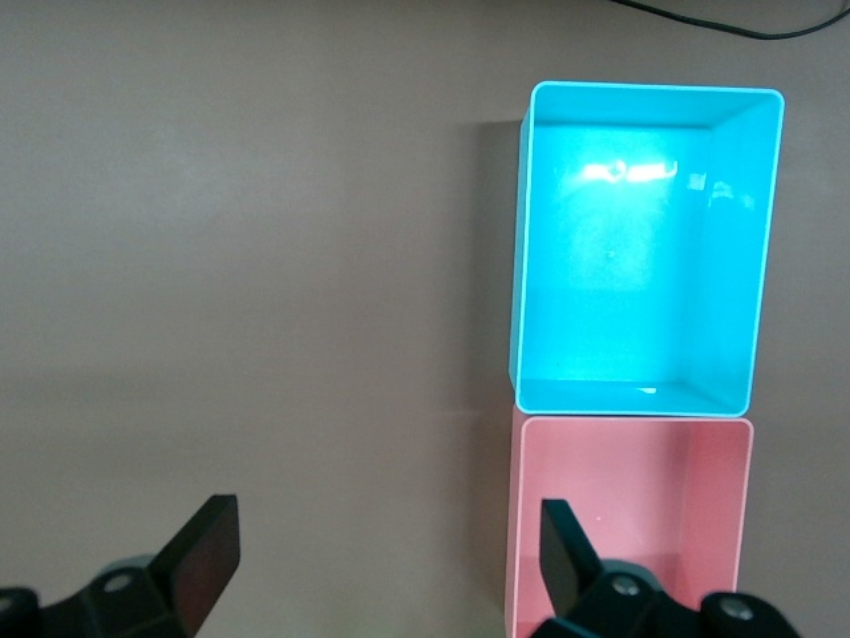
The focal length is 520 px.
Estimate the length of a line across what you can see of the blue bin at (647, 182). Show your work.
Physical size ~ 32.4 cm
Opposite edges: (637, 413), (653, 86)
Size in the image = sqrt((653 - 637)**2 + (413 - 86)**2) = 327 px
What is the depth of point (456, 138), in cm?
57.6
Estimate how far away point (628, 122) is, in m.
0.569
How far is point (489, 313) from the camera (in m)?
0.603
